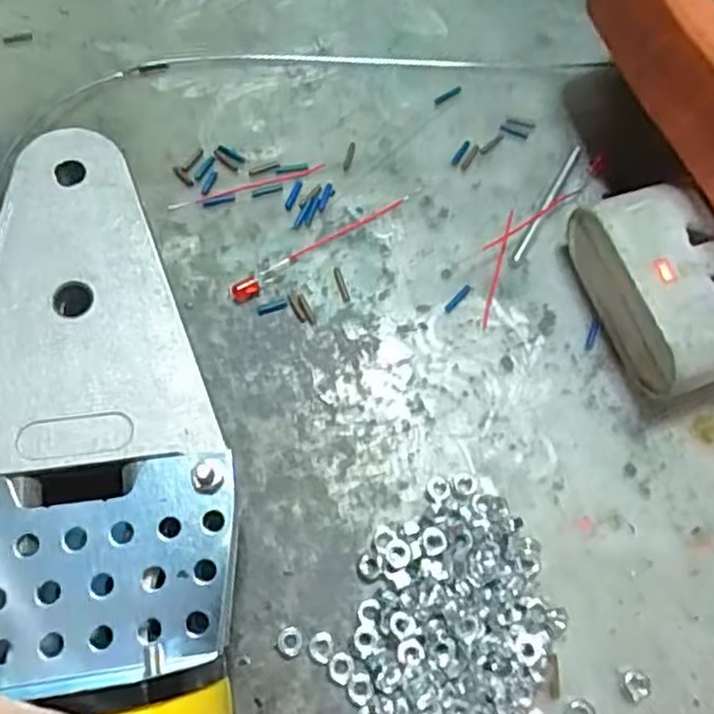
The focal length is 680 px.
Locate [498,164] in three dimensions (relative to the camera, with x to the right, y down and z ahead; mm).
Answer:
(49, -67, 236)

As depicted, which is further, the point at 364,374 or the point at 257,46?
the point at 257,46

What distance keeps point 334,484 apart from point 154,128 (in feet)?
0.445

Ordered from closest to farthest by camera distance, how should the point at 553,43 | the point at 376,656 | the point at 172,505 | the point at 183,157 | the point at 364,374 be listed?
the point at 172,505
the point at 376,656
the point at 364,374
the point at 183,157
the point at 553,43

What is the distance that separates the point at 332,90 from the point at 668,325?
13.9cm

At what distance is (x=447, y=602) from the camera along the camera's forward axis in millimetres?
179

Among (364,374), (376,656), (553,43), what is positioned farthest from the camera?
(553,43)

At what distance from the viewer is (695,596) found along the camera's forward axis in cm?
19.0

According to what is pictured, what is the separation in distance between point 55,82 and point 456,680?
0.233 meters

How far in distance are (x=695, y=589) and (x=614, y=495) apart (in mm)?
33

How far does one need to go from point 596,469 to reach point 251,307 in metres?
0.114

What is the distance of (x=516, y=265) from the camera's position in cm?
22.2

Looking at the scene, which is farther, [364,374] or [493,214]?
[493,214]

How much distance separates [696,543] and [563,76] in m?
0.169

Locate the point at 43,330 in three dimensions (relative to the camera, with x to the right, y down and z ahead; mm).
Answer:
(-76, -6, 165)

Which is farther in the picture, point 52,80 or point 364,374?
point 52,80

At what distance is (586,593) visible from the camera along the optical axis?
0.617ft

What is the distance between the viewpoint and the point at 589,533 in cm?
19.5

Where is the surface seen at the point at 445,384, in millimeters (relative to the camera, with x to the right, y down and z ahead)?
(27, 8, 207)

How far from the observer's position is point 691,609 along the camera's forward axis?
0.188 m

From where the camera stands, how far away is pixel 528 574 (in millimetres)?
186

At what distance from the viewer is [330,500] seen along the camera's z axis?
193 millimetres

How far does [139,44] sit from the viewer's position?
0.246 m
